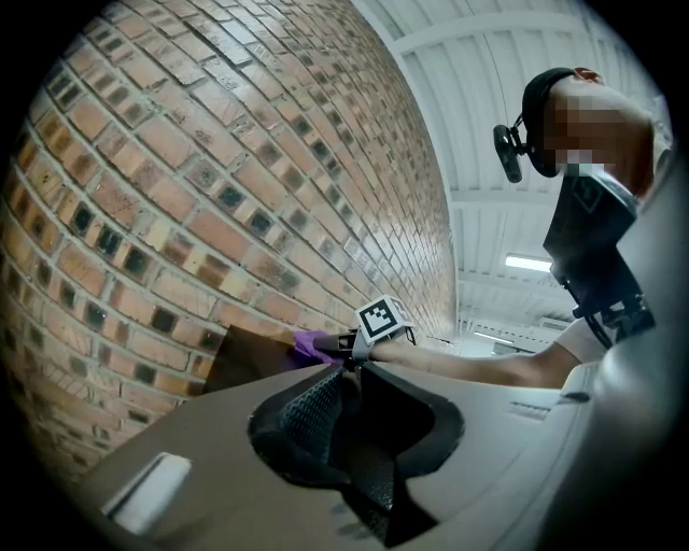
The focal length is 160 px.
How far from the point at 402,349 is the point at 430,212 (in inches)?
39.52

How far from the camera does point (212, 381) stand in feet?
0.706

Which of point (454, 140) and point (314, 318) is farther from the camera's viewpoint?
point (454, 140)

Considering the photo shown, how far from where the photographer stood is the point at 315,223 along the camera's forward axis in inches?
14.97

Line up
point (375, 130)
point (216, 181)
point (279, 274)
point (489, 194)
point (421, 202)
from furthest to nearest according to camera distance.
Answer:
point (489, 194), point (421, 202), point (375, 130), point (279, 274), point (216, 181)

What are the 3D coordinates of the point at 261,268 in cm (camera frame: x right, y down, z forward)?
(-17.9, -1.6, 30.4)

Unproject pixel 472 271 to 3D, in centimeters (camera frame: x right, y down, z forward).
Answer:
(228.9, -9.0, 261.6)

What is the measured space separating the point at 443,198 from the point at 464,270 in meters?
2.149

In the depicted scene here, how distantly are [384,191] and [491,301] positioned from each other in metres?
4.102

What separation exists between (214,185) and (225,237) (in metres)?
0.095

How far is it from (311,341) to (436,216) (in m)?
1.199

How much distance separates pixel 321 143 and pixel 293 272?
336 mm

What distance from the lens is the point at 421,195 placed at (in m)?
0.825

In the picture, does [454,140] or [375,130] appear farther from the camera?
[454,140]

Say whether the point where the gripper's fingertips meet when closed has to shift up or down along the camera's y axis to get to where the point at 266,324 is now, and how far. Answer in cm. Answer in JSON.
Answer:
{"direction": "down", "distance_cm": 5.3}

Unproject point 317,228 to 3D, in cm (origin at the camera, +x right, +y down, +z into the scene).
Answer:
(-8.0, -11.8, 38.6)

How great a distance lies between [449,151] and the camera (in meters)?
1.213

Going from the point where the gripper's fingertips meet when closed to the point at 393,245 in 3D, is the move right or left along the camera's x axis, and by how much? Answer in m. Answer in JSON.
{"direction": "right", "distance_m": 0.178}

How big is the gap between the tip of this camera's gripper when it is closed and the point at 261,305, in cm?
28.2

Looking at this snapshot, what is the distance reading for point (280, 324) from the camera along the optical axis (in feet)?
1.158

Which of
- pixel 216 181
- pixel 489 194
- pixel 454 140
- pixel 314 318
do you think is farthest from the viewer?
pixel 489 194

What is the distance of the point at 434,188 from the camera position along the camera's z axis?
0.993 metres

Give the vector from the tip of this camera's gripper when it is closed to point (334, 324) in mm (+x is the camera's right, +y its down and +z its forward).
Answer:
(-55, 94, 375)

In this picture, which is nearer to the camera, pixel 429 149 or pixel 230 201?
pixel 230 201

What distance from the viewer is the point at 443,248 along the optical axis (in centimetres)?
134.0

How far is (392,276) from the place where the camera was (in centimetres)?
70.1

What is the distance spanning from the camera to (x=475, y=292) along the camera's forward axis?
3.050 meters
